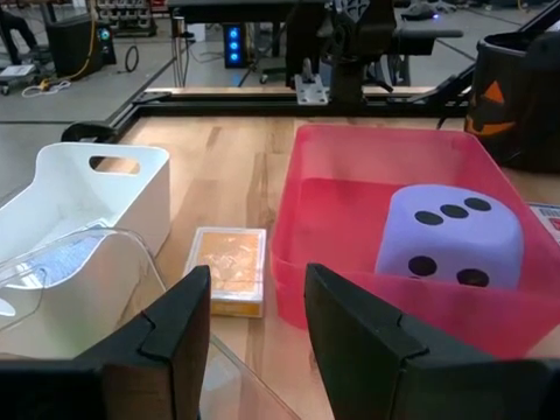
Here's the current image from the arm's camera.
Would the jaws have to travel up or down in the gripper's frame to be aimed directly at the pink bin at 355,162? down
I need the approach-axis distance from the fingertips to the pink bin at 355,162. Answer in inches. 13.6 in
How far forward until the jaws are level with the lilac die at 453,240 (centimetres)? 11.5 cm
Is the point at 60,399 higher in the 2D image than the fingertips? no
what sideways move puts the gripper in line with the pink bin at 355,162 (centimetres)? right: 14.3 cm
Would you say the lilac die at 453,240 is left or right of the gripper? right
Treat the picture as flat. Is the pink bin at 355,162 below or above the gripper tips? above
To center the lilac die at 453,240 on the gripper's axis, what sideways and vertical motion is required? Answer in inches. right: 5.1 in, down: 1.5 in
